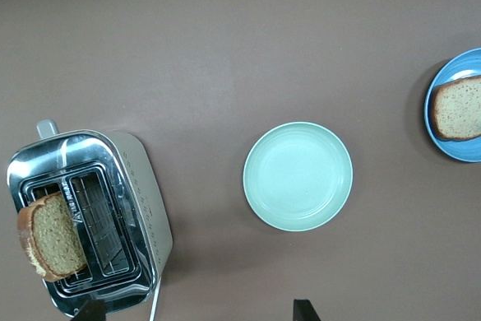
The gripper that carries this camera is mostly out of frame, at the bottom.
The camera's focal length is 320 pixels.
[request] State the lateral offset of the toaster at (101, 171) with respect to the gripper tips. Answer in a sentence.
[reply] The lateral shift required before the jaws line up with the toaster is 14.1 cm to the left.
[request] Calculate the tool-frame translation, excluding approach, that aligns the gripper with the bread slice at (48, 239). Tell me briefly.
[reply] It's 20.1 cm to the left and 2.3 cm down.
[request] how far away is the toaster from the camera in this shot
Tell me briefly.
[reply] The toaster appears at a camera distance of 40.4 cm.
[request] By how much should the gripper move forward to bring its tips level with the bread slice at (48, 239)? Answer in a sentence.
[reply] Along the tool axis, the bread slice at (48, 239) sits beyond the tool tip by 22.4 cm.
